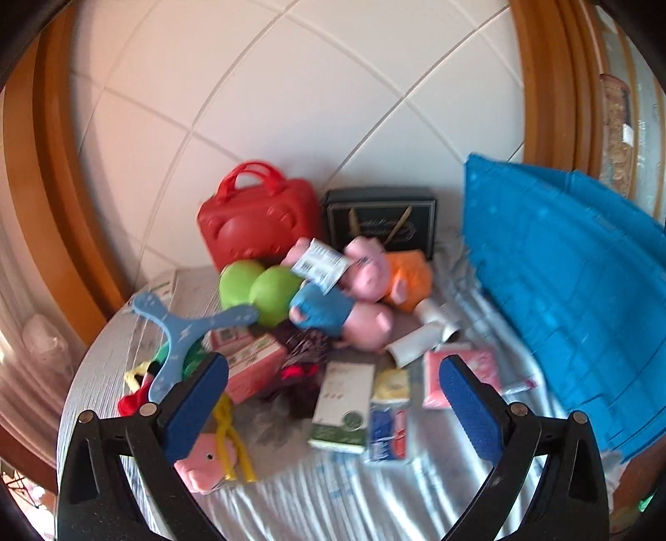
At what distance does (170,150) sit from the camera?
0.55 m

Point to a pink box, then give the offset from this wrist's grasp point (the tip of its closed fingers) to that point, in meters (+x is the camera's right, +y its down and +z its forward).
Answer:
[254,366], offset (-0.118, 0.095, 0.234)

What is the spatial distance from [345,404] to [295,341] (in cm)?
12.3

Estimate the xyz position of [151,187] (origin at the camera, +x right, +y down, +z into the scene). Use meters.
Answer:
(-0.541, -0.285, 0.592)

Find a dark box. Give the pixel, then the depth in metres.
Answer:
(381, 221), 0.597 metres

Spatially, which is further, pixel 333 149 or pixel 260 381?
pixel 333 149

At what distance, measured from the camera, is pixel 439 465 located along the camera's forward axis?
0.26 metres

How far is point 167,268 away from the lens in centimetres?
75.4

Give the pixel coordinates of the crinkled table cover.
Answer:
(333, 491)

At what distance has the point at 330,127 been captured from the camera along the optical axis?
589mm

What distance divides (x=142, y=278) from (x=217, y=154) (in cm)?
53.7

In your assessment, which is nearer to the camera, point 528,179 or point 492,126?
point 528,179

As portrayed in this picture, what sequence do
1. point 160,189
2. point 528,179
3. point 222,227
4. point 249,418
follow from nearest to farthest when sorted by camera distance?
point 528,179, point 249,418, point 222,227, point 160,189

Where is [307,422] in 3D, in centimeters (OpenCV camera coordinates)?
(-3.6, 21.3, 34.6)

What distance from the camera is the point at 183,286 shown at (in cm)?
68.7

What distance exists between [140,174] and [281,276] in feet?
1.90

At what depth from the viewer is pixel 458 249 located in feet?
2.17

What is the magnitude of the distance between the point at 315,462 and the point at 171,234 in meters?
0.75

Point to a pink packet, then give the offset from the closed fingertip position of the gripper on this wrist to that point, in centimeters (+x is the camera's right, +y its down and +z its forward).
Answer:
[483, 367], offset (22.9, 9.4, 19.2)

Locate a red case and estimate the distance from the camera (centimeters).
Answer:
(258, 221), 52.9 centimeters

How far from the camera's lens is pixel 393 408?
1.055ft

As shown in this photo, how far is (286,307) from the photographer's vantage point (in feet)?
1.52

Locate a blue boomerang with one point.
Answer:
[183,333]
